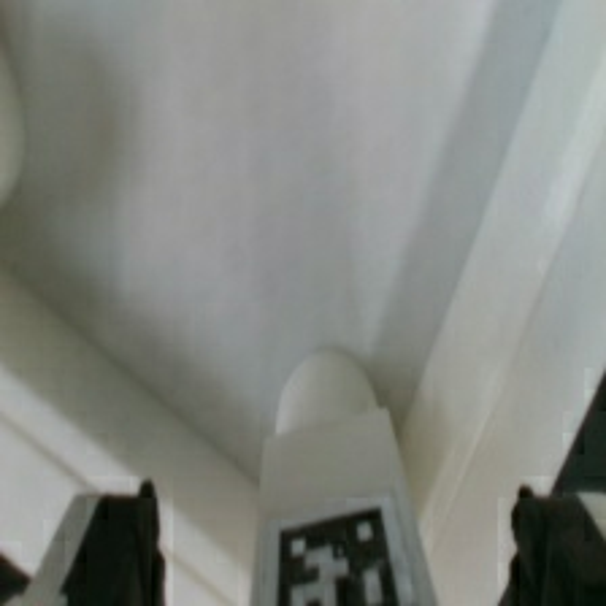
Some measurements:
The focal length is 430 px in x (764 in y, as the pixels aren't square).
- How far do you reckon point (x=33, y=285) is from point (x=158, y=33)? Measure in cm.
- 5.5 centimetres
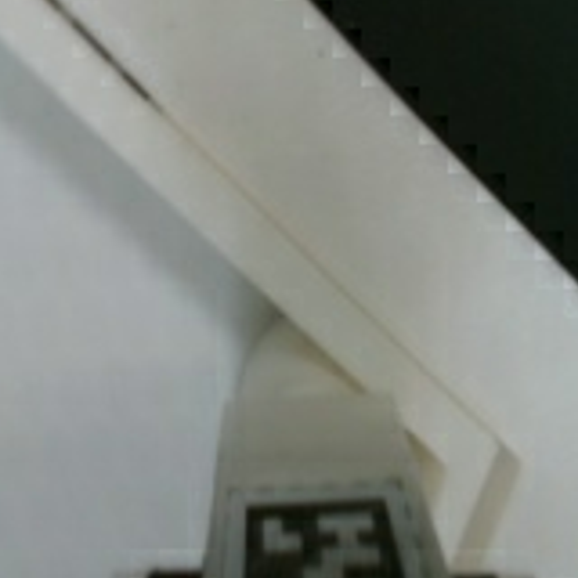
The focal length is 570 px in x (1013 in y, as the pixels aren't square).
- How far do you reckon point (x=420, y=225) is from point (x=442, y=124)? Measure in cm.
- 3.0 centimetres
